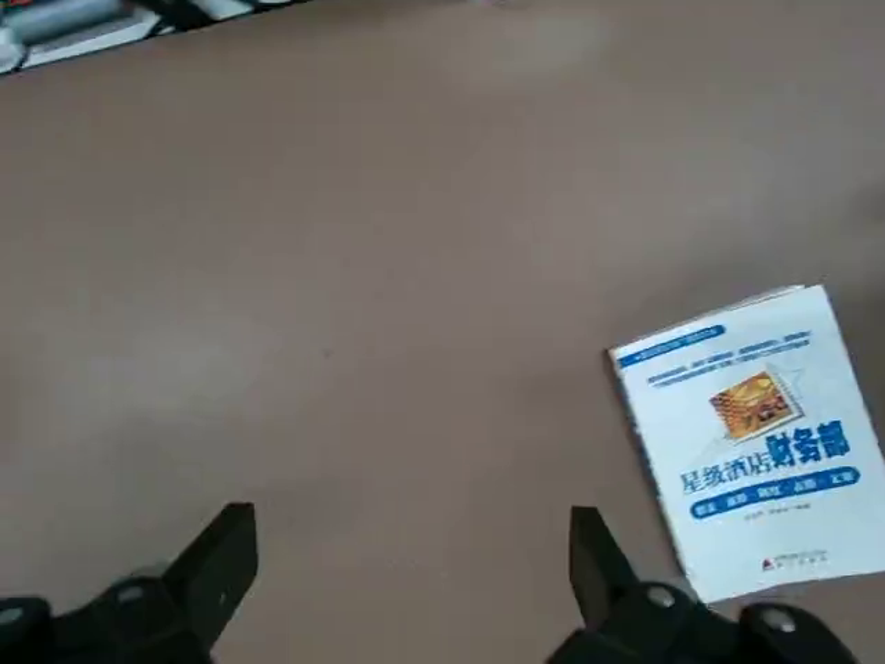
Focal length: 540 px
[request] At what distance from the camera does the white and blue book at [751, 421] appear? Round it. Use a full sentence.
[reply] Along the camera's viewing axis, the white and blue book at [751, 421] is 44 cm out.
